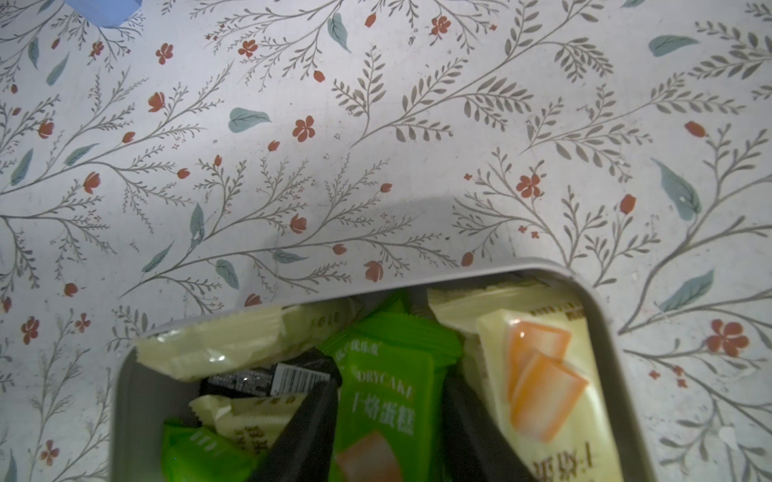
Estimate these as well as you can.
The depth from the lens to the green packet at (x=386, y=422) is 82mm.
